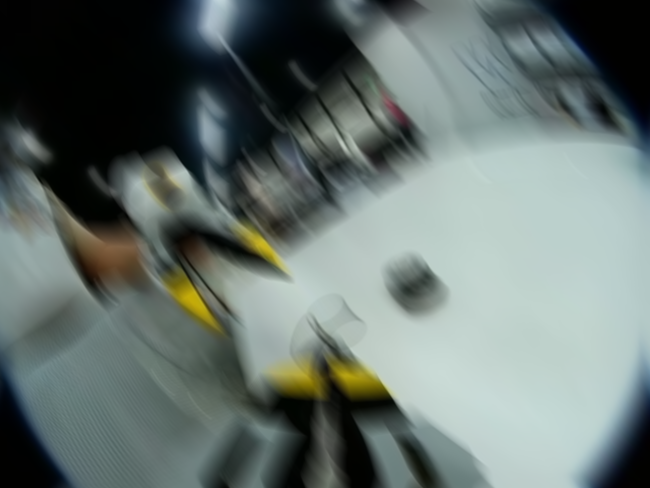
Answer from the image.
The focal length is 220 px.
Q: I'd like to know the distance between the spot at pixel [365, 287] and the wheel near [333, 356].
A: 112 millimetres
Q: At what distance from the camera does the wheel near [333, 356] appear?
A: 139 millimetres
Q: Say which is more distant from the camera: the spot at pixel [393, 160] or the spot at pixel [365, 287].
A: The spot at pixel [393, 160]
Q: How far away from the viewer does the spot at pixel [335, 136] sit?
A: 3717 millimetres
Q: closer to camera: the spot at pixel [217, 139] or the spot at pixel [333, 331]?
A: The spot at pixel [333, 331]
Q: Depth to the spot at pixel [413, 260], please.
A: 232 millimetres
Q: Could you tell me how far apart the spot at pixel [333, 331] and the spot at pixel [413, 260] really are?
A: 120 millimetres
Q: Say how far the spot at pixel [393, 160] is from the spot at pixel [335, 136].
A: 2163 millimetres
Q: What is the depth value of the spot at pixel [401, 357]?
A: 134 millimetres
